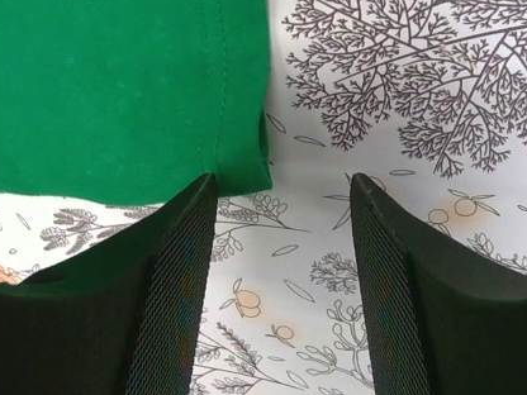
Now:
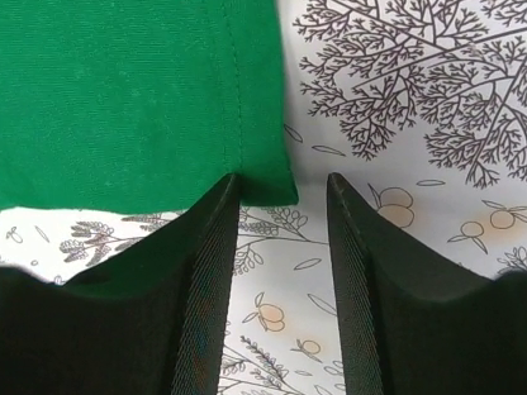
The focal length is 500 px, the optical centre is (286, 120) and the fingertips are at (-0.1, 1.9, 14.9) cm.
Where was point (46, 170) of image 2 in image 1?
[32, 156]
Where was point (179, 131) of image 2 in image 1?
[162, 122]
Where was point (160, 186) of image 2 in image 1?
[143, 175]
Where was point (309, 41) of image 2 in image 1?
[296, 38]
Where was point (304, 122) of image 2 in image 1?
[288, 113]
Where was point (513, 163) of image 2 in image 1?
[476, 155]
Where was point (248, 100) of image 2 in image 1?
[234, 93]
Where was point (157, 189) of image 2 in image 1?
[141, 178]
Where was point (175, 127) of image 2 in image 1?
[159, 118]
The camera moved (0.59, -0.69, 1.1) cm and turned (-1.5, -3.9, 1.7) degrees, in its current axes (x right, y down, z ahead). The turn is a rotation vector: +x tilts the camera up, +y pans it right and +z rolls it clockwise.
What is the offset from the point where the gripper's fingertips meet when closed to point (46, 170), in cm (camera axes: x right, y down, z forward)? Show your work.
In image 1: (32, 156)
Lens distortion: small
Corrected for the turn = (32, 156) rotated by (1.5, 3.9, -1.7) degrees = (75, 149)
Shift in x = 75 - 46 = 29 px
Pixels from centre = 75 - 286 = -211 px
Depth = (focal length * move right - pixels from centre * move ahead) / shift = (500 * 0.59 - (-211) * 1.1) / 29 = (295 - (-232.1)) / 29 = 527.1 / 29 = 18.2 cm
Right of the camera = (x - centre x) * depth / focal length = (46 - 286) * 18.2 / 500 = -8.7 cm
Down from the camera = (y - centre y) * depth / focal length = (170 - 120) * 18.2 / 500 = 1.8 cm
From the fingertips = (right, down, depth) - fingertips = (-8.7, 1.8, 18.2) - (-0.1, 1.9, 14.9) = (-8.6, -0.1, 3.3) cm
Would the fingertips close on that exact spot? no
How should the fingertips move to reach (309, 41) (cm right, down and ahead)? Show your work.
In image 1: (296, 38)
Lens distortion: small
Corrected for the turn = (296, 38) rotated by (1.5, 3.9, -1.7) degrees = (328, 23)
Shift in x = 328 - 309 = 19 px
Pixels from centre = 328 - 286 = 42 px
Depth = (focal length * move right - pixels from centre * move ahead) / shift = (500 * 0.59 - 42 * 1.1) / 19 = (295 - 46.2) / 19 = 248.8 / 19 = 13.1 cm
Right of the camera = (x - centre x) * depth / focal length = (309 - 286) * 13.1 / 500 = 0.6 cm
Down from the camera = (y - centre y) * depth / focal length = (41 - 120) * 13.1 / 500 = -2.1 cm
From the fingertips = (right, down, depth) - fingertips = (0.6, -2.1, 13.1) - (-0.1, 1.9, 14.9) = (0.7, -4.0, -1.8) cm
Would the fingertips close on that exact spot? no
